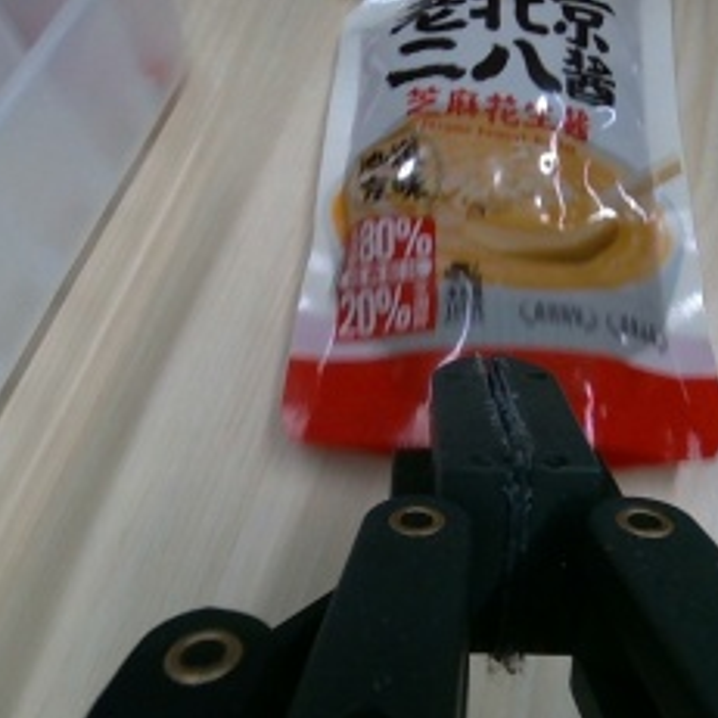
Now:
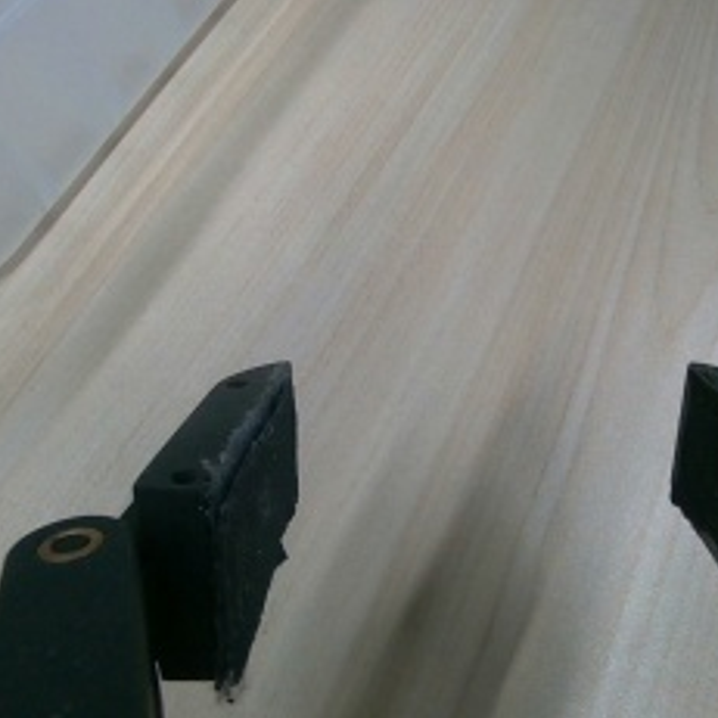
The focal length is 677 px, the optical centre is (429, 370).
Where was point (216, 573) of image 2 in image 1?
on the gripper
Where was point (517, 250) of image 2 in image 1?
hidden
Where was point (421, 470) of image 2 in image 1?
out of view
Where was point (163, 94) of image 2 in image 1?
out of view
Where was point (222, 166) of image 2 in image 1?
[25, 617]
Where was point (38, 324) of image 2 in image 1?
out of view
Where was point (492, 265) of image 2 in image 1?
hidden
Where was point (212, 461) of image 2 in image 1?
on the gripper
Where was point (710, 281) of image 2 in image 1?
hidden
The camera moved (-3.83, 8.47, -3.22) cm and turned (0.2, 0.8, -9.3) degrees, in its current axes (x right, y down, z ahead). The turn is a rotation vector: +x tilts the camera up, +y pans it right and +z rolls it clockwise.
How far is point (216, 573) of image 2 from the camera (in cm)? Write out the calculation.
Same point in image 1: it moves with the camera, so can't triangulate
Depth by eye ≈ 6.5 cm
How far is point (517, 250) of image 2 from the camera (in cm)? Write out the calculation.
Same point in image 1: hidden, so can't triangulate
Depth by eye ≈ 16.2 cm
